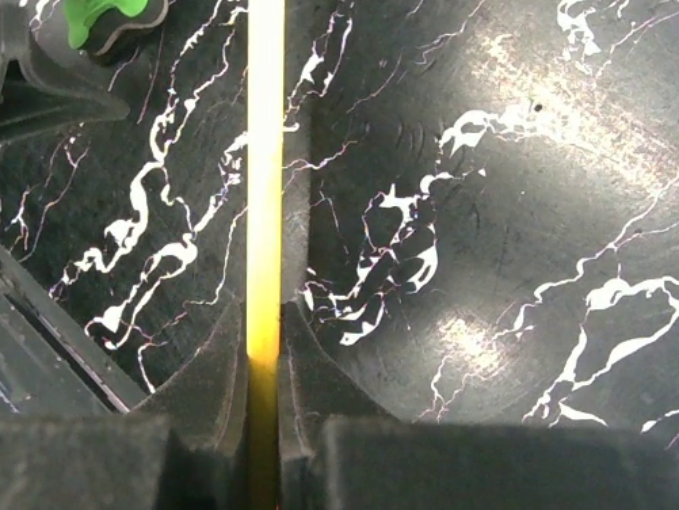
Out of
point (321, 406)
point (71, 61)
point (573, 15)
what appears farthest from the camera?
point (71, 61)

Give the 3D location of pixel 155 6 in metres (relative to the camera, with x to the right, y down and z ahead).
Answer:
(-0.103, -0.138, 0.312)

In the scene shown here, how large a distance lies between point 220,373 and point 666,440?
0.290 m

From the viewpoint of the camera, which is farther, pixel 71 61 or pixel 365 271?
pixel 71 61

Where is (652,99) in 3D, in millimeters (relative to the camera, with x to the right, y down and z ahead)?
(144, -72, 287)

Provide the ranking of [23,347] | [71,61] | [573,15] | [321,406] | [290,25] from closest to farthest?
[321,406]
[573,15]
[290,25]
[71,61]
[23,347]

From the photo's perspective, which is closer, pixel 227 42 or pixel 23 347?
pixel 227 42

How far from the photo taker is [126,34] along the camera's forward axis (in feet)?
1.154

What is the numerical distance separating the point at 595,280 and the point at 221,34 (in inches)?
9.56

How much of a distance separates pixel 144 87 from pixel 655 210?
29.0 cm

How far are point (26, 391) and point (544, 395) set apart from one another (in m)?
0.360

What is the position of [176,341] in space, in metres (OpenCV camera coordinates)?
(-0.108, 0.057, 0.379)

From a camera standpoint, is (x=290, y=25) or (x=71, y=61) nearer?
(x=290, y=25)

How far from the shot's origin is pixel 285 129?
0.335 meters

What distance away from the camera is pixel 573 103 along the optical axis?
295 mm

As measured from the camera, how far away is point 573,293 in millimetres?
310

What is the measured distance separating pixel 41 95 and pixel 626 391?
32.9cm

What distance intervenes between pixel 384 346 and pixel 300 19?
0.190 meters

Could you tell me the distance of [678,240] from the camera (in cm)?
29.4

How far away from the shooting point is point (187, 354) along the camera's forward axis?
1.241ft

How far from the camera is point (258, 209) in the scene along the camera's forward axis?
0.321ft

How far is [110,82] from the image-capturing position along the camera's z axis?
360 mm

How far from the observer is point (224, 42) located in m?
0.336
